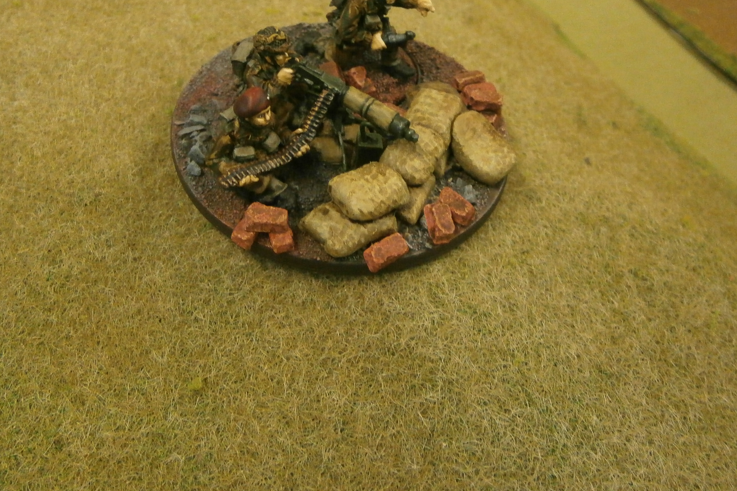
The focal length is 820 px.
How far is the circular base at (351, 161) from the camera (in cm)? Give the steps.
Edge pixels: (170, 148), (514, 148)
Actual size ~ 6.2 cm
Size in pixels = 514 - 170 = 344 px
Depth = focal length * actual size / size in pixels = 820 * 6.2 / 344 = 14.8 cm
